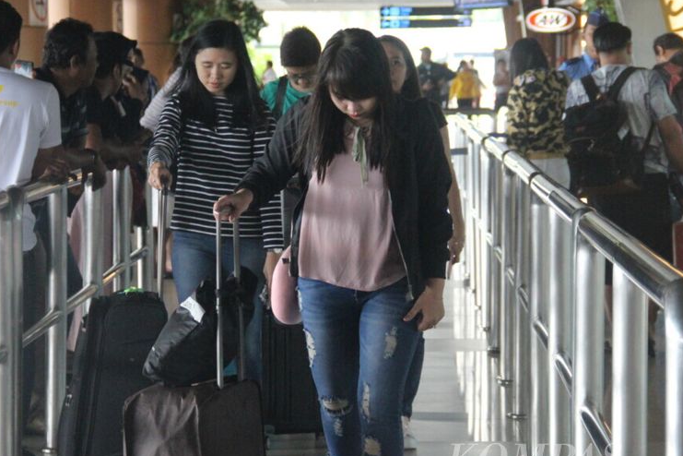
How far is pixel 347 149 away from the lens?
3356 millimetres

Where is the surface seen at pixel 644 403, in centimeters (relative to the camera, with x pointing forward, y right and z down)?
(234, 53, 31)

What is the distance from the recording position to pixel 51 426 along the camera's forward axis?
4821mm

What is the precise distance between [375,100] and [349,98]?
0.07 m

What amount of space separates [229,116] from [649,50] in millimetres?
7451

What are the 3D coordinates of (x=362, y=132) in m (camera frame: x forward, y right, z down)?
(3.33, 0.05, -0.24)

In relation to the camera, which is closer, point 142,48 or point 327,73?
point 327,73

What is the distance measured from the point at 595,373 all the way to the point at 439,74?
871 inches

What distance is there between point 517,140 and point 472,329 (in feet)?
5.06

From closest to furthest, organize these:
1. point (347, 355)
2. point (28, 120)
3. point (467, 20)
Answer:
point (347, 355), point (28, 120), point (467, 20)

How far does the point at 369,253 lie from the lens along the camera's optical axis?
131 inches

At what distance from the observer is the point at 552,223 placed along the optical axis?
3865 millimetres

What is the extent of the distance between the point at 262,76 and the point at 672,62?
896 inches

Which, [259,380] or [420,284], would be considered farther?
[259,380]

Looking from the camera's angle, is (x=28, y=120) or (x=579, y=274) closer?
(x=579, y=274)

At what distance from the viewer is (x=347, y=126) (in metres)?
3.36

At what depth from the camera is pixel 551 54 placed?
31.6m

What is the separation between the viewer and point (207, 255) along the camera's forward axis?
4406 millimetres

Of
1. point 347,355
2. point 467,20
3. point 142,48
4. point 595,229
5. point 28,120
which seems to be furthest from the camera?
point 467,20

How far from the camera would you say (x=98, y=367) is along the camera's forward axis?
411cm

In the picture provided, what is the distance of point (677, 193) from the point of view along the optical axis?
6.21 meters

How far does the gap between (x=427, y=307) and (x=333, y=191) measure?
1.23 feet

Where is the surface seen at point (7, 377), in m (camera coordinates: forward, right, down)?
(4.00, -1.01, 0.45)
